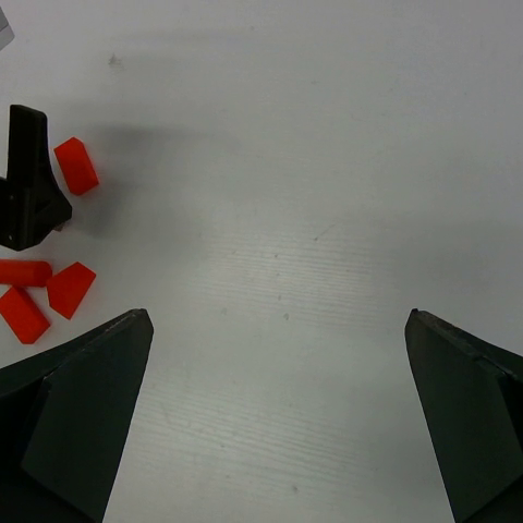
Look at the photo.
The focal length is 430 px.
Prompt: Where should a highlight box go to cover the red block at (15, 305), left or right?
Response: left

Prompt: A vertical line starts at the photo's centre and slides sideways. To reach a side edge without ever crossing the red cylinder at (21, 272), which way should it slide, right or left?
Response: right

